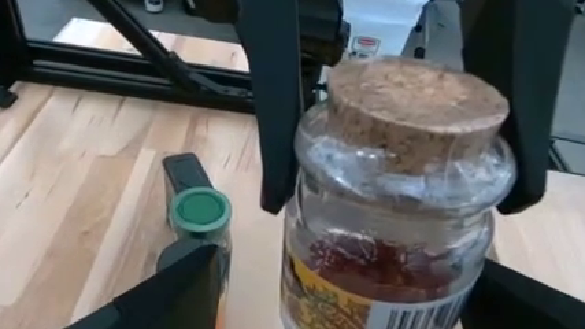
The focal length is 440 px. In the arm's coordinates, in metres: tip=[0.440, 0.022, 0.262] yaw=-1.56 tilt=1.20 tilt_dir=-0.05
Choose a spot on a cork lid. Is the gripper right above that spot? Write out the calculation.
Cork lid: pixel (415, 108)
Spot straight below the gripper: (340, 267)
Gap right in the picture ~ 0.001 m
Gap up in the picture ~ -0.007 m (measured in the arm's xy plane; from this camera angle, the point appears above the landing spot)
Picture right, in the arm's axes = (cos(yaw), sin(yaw)) = (cos(-1.56), sin(-1.56)) = (0.011, -1.000)
Picture up, in the arm's axes = (-sin(yaw), cos(yaw)) = (1.000, 0.011)
Move = gap right * picture right + gap up * picture up = 0.001 * (0.011, -1.000) + (-0.007) * (1.000, 0.011) = (-0.007, -0.001) m
Goal = tip + move = (0.440, 0.022) + (-0.007, -0.001) = (0.433, 0.021) m
Distance to move = sqrt((-0.007)**2 + (-0.001)**2) = 0.007 m
Lined up (within 0.02 m)? 0.007 < 0.02, so yes
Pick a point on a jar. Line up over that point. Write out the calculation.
Jar: pixel (407, 174)
Spot straight below the gripper: (340, 267)
Gap right in the picture ~ 0.000 m
Gap up in the picture ~ -0.015 m (measured in the arm's xy plane; from this camera angle, the point appears above the landing spot)
Picture right, in the arm's axes = (cos(yaw), sin(yaw)) = (cos(-1.56), sin(-1.56)) = (0.011, -1.000)
Picture up, in the arm's axes = (-sin(yaw), cos(yaw)) = (1.000, 0.011)
Move = gap right * picture right + gap up * picture up = 0.000 * (0.011, -1.000) + (-0.015) * (1.000, 0.011) = (-0.015, 0.000) m
Goal = tip + move = (0.440, 0.022) + (-0.015, 0.000) = (0.425, 0.022) m
Distance to move = sqrt((-0.015)**2 + 0.000**2) = 0.015 m
Lined up before moving (within 0.02 m)? 0.015 < 0.02, so yes
